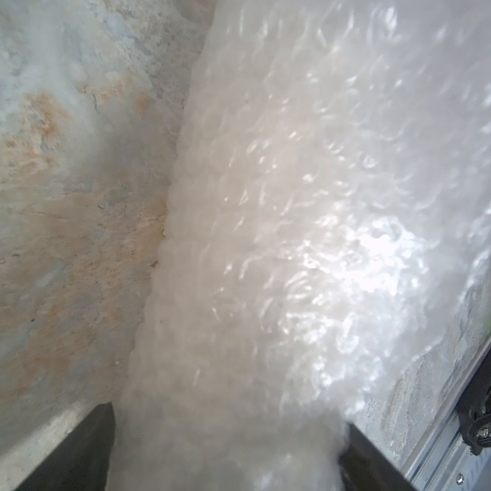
On which side, left or right, of the fingers is the bubble wrap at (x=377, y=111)? -> right
Which way, up or down in the wrist camera picture, should the jaws move so they point straight at the bubble wrap? -> up
